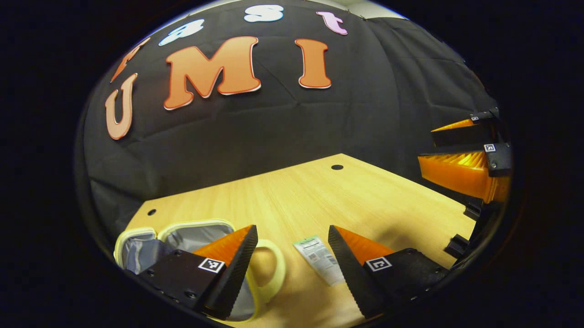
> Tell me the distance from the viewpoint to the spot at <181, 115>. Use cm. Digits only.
41.3
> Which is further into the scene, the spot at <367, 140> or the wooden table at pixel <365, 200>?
spot at <367, 140>
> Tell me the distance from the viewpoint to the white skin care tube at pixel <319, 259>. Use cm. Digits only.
21.5
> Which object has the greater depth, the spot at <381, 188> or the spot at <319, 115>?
spot at <319, 115>
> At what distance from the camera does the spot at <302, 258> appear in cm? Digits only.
24.3
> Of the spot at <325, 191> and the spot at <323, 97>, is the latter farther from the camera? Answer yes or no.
Yes
